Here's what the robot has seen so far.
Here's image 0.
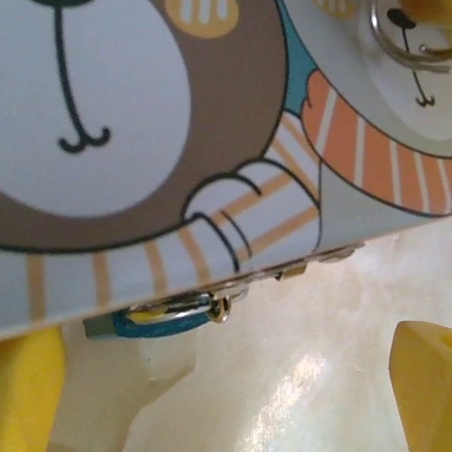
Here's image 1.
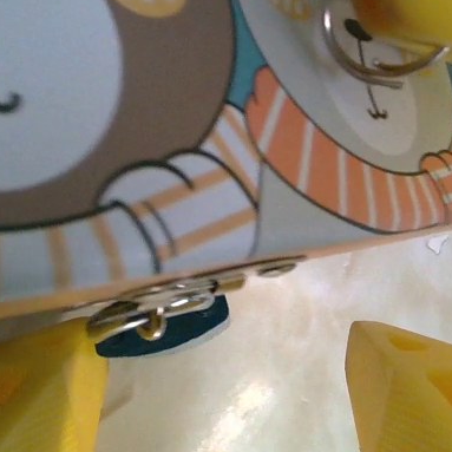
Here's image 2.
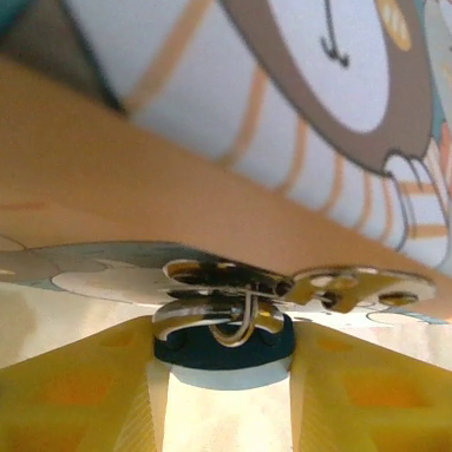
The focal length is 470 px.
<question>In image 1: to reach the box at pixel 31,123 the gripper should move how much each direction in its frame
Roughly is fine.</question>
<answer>2 cm to the left, then 6 cm up, then 4 cm back</answer>
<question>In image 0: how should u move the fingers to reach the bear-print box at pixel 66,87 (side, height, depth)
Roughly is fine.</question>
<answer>1 cm to the left, then 6 cm up, then 3 cm back</answer>
